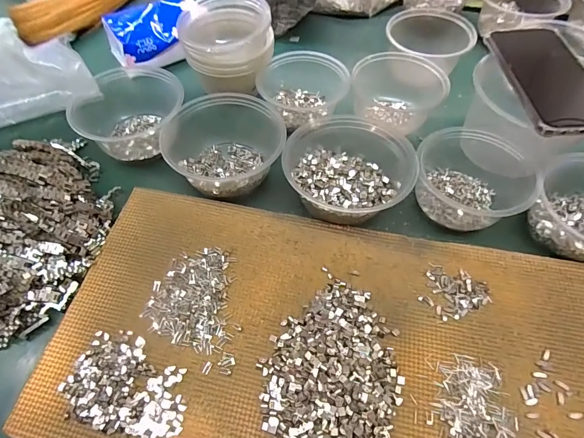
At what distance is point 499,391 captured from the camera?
11.80 inches

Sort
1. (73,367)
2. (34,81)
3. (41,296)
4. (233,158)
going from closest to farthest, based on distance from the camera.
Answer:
(73,367), (41,296), (233,158), (34,81)

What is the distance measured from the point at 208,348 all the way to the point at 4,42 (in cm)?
57.3

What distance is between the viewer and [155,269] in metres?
0.348

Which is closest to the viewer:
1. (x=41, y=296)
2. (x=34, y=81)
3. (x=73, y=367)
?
(x=73, y=367)

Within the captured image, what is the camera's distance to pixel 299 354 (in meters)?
0.295

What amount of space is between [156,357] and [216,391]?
6.2 cm

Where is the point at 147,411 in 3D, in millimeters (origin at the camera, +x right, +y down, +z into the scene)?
(-118, 157, 268)

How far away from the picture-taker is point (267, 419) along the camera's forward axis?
272mm

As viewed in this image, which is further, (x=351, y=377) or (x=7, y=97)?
(x=7, y=97)

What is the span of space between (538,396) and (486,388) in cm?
3.9

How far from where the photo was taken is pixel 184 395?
0.280 meters

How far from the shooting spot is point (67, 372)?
0.280 metres

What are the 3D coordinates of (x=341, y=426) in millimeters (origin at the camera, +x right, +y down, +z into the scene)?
(38, 163, 271)

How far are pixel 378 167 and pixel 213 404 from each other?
304 mm

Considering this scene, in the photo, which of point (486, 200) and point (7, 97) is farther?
point (7, 97)

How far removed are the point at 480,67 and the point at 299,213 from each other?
256 millimetres

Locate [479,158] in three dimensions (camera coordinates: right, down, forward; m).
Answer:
(0.225, -0.071, 0.461)

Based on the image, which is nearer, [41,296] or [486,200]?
[41,296]

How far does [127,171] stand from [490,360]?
1.492 ft

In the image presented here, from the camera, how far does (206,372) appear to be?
0.293 meters

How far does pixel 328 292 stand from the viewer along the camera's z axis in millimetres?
341

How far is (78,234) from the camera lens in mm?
340
